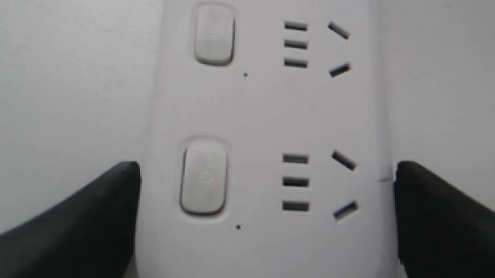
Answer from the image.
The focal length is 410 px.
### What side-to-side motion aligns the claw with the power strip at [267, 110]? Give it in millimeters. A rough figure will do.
1 millimetre to the left.

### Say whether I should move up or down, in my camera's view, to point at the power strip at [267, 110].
Up.

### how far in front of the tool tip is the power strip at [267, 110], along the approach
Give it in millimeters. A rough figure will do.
7 millimetres.

